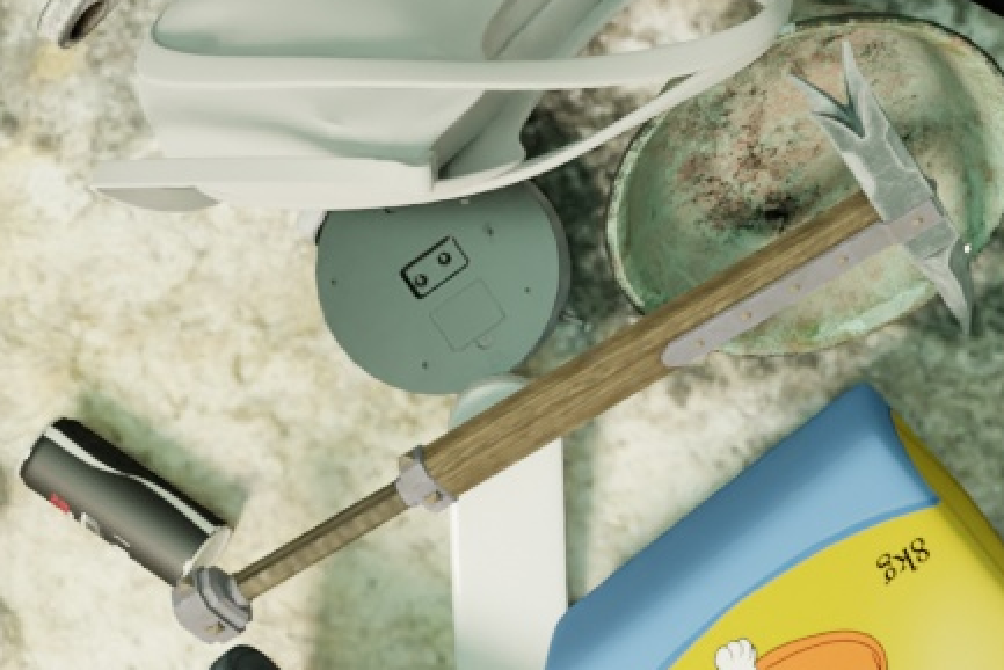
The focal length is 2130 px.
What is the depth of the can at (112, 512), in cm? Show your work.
Edges: (36, 441), (211, 562)
Physical span across the view ≈ 8.3 cm
Span in pixels = √((211 − 36)² + (562 − 441)²) = 213 px
Depth = focal length × physical span ÷ span in pixels = 2130 × 8.3 ÷ 213 = 83.0 cm
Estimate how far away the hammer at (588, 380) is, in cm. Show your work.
Edges: (203, 643), (907, 152)
Physical span across the view ≈ 30.8 cm
Span in pixels = √((907 − 203)² + (643 − 152)²) = 858 px
Depth = focal length × physical span ÷ span in pixels = 2130 × 30.8 ÷ 858 = 76.5 cm
